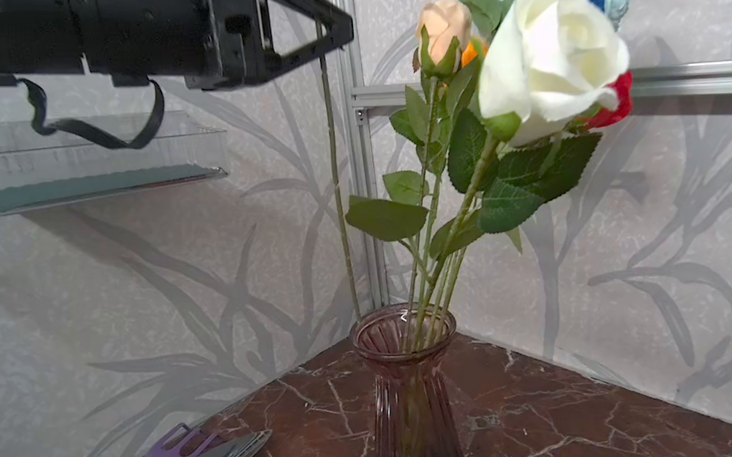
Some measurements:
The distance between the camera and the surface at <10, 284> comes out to 61.0 centimetres.
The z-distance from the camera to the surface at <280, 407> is 68.2 centimetres.
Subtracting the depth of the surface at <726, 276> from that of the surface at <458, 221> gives -24.2 centimetres.
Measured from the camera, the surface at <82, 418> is 66.4 centimetres away.
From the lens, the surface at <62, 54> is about 25.2 centimetres away.
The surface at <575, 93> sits 16.5 centimetres from the camera.
